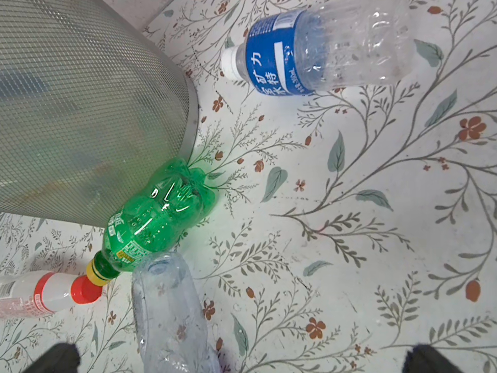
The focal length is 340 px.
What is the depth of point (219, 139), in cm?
37.0
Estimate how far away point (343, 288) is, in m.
0.24
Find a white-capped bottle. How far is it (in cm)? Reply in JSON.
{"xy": [290, 59], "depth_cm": 26.4}
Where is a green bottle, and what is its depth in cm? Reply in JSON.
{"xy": [174, 201], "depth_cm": 31.1}
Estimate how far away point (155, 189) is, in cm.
31.8
